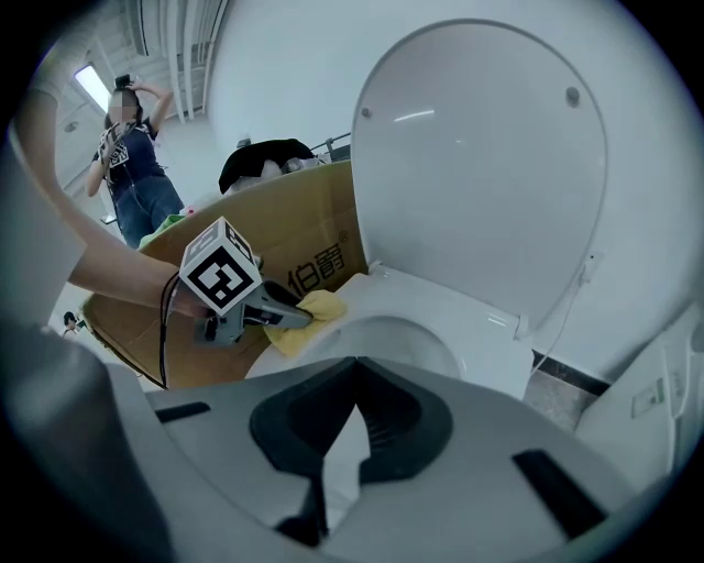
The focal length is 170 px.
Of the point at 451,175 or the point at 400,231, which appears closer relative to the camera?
the point at 451,175

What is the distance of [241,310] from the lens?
174 mm

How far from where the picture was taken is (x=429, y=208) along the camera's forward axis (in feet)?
0.73

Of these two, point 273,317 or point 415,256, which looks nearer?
point 273,317

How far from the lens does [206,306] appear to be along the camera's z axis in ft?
0.53

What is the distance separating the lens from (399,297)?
0.29 metres

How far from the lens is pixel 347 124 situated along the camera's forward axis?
1.513 feet

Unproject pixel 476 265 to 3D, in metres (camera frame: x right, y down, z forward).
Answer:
(0.175, -0.017, 0.207)

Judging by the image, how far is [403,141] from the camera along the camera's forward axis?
0.20 metres

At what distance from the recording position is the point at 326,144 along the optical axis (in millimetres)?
468

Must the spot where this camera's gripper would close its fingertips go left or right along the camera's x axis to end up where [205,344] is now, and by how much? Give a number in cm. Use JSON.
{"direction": "left", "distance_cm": 20.1}

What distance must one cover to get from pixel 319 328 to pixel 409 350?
0.22 m

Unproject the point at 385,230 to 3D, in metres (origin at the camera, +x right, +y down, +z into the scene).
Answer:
(0.057, -0.088, 0.301)

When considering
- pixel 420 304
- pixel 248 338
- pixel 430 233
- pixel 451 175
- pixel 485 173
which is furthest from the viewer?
pixel 248 338

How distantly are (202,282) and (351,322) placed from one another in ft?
0.75

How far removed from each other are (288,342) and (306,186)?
0.31 meters

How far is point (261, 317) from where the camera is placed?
205mm

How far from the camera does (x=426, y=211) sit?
22.8 cm

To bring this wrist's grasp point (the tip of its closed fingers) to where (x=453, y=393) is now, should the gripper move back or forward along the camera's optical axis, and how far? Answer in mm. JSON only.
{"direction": "back", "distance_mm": 49}

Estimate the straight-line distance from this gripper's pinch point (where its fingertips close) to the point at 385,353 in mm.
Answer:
313

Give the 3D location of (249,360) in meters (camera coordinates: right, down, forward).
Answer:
(-0.262, 0.205, 0.346)

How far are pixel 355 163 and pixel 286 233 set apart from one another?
19.7 centimetres

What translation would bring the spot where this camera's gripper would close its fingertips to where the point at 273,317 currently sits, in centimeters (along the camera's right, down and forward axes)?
(-10.7, 0.2, 10.8)

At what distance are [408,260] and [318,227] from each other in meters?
0.22

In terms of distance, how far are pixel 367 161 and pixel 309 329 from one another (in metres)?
0.30

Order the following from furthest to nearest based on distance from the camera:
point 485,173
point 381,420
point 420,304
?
1. point 420,304
2. point 485,173
3. point 381,420

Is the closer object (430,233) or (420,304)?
(430,233)
